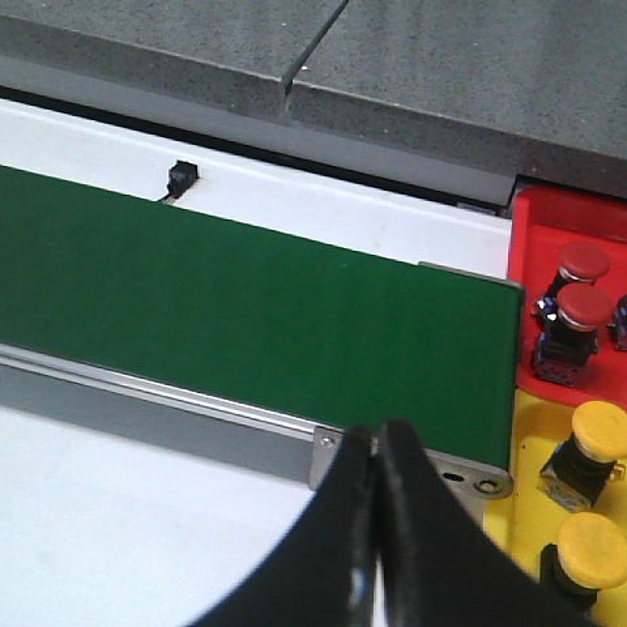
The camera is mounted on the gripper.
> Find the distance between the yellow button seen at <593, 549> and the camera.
31.9 cm
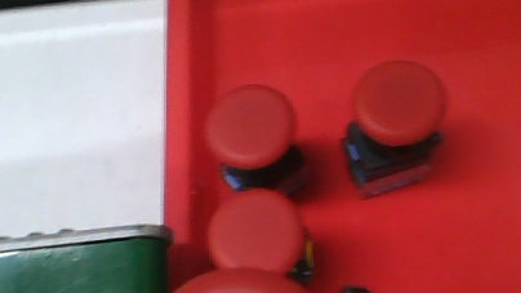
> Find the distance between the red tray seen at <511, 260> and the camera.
30.2 cm
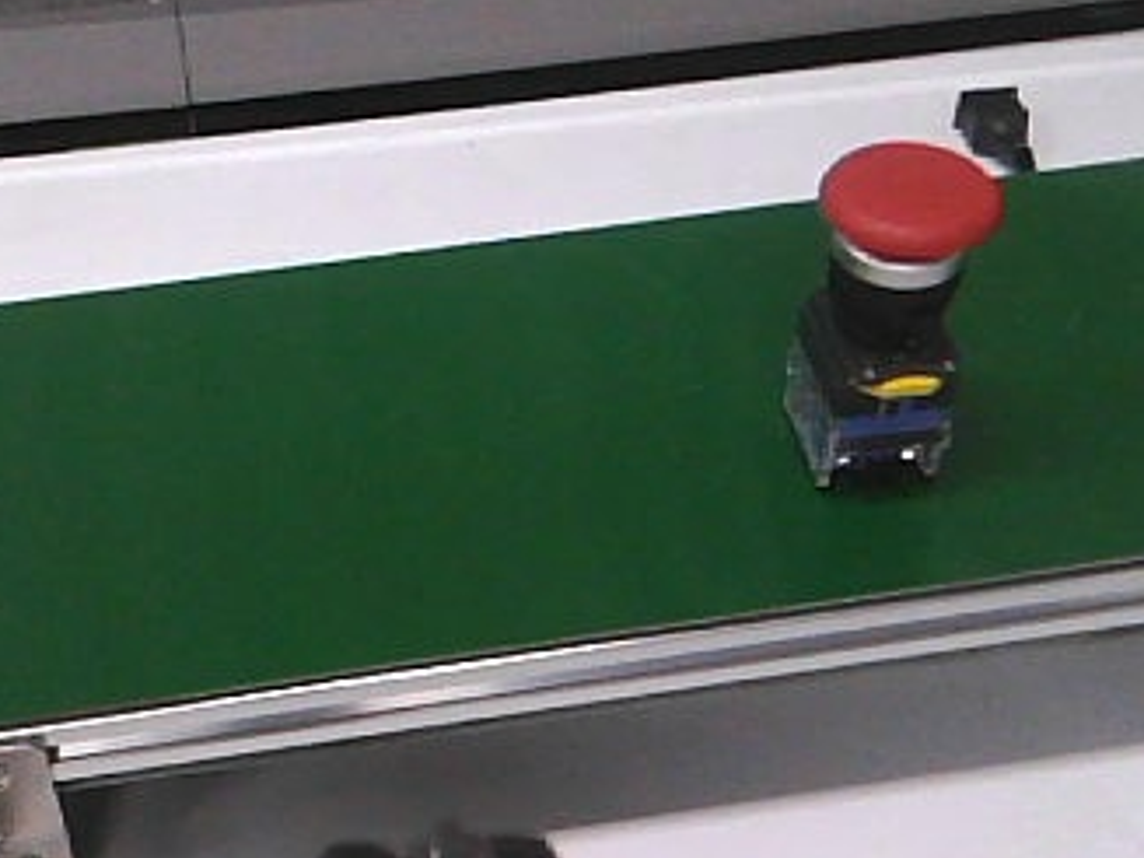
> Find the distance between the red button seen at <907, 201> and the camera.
36.3 cm
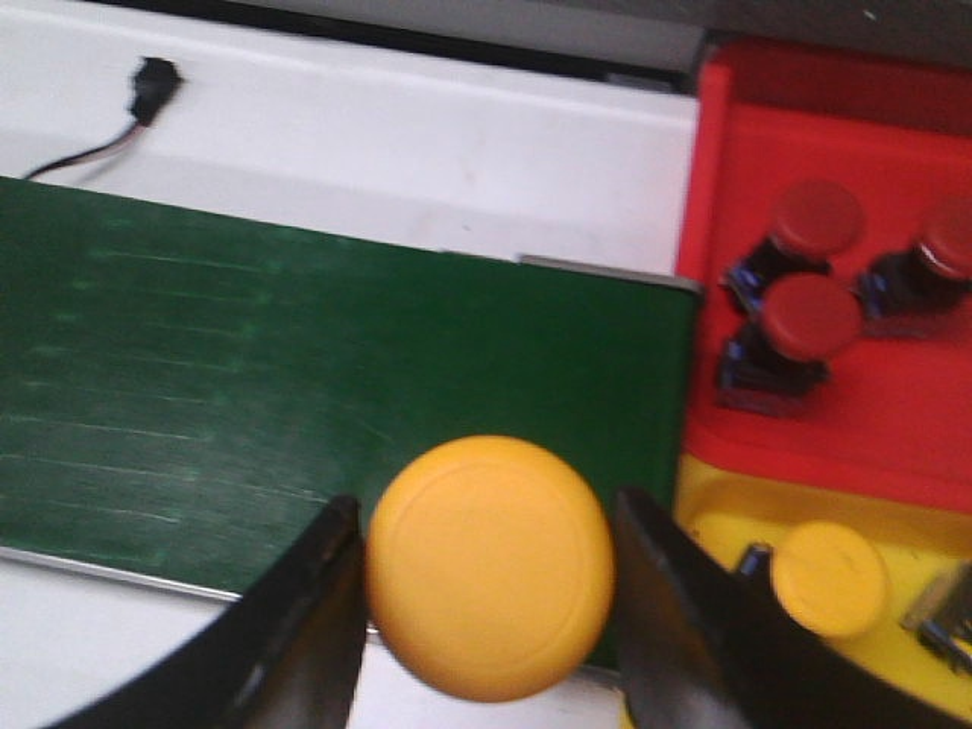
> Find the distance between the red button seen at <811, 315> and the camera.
28.8 cm
